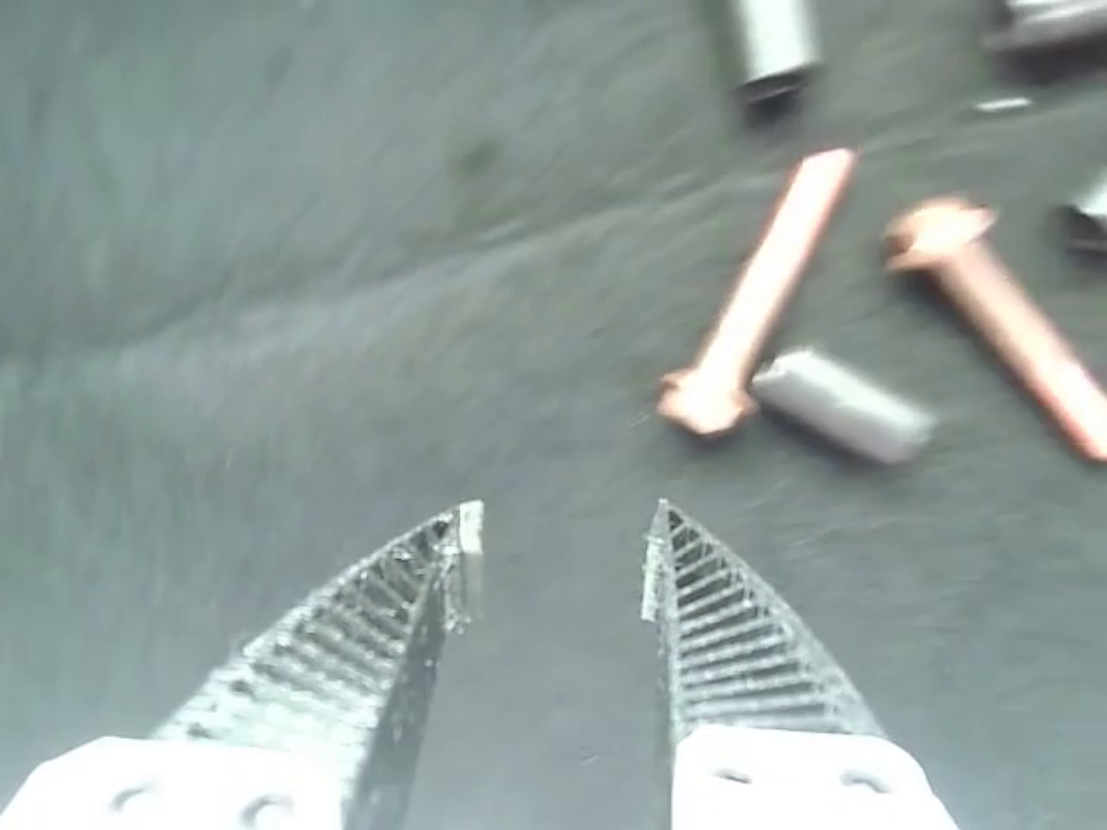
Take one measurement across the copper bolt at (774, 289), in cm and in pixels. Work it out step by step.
Real size ≈ 7.5 cm
Endpoints: (688, 427), (855, 162)
Size in the image = √((855 - 688)² + (427 - 162)²) = 313 px
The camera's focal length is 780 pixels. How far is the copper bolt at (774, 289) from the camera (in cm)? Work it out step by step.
Distance = focal length × real size / size in the image = 780 × 7.5 / 313 = 18.7 cm
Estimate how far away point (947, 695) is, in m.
0.19
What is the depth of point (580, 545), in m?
0.19
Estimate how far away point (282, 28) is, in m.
0.19
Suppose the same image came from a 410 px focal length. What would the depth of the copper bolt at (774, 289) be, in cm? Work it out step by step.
Distance = focal length × real size / size in the image = 410 × 7.5 / 313 = 9.8 cm
